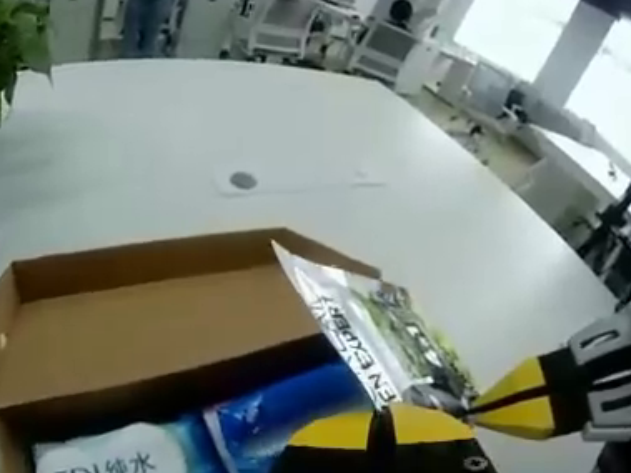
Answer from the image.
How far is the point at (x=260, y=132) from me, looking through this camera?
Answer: 62.8 cm
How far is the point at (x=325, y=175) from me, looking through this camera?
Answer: 57.8 cm
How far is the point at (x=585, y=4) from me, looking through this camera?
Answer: 304.9 cm
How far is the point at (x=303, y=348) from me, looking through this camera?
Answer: 25.0 cm
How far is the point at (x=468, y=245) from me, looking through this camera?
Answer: 55.5 cm
